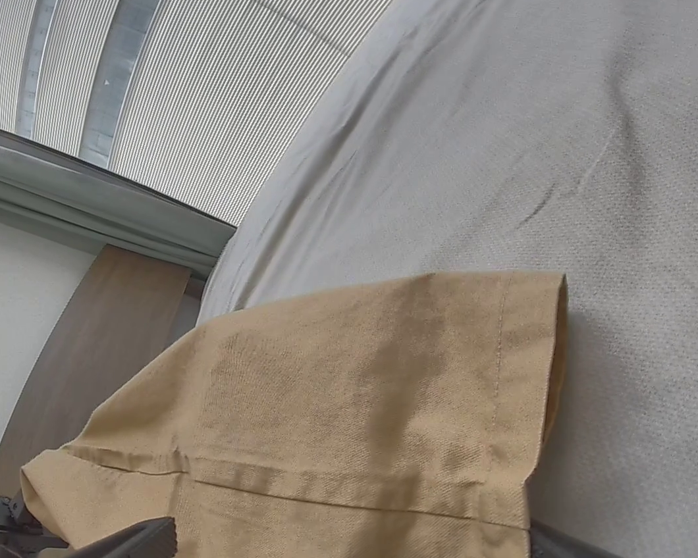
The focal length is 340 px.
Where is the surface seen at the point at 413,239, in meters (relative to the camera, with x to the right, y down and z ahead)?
(0.045, -0.028, 0.238)

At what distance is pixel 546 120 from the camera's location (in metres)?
0.176

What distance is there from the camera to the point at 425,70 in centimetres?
36.0

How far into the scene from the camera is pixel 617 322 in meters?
0.105

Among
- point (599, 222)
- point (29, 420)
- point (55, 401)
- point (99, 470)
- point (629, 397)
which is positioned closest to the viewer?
point (629, 397)

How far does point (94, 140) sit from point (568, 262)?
152.6 centimetres

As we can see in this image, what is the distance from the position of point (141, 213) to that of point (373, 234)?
3.990ft

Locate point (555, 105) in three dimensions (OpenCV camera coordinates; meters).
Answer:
(0.116, -0.103, 0.174)

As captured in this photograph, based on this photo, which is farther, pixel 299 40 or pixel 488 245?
pixel 299 40

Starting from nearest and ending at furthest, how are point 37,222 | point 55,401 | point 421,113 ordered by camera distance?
point 421,113
point 55,401
point 37,222

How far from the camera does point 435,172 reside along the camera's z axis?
0.251 meters

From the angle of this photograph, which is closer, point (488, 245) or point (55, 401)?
point (488, 245)

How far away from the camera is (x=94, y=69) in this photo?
3.088ft

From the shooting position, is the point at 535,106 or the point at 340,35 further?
the point at 340,35

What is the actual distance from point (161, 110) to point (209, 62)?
236mm

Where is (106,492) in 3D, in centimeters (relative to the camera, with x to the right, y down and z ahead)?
(-15.7, 13.0, 15.9)

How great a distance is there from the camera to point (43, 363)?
2.663 feet

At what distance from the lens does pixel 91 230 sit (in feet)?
3.839

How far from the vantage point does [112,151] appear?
43.47 inches

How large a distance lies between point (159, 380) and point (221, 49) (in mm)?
1158

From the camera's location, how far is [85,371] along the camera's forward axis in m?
0.879

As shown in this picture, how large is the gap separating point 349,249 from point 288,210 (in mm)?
277

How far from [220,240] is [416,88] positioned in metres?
1.136
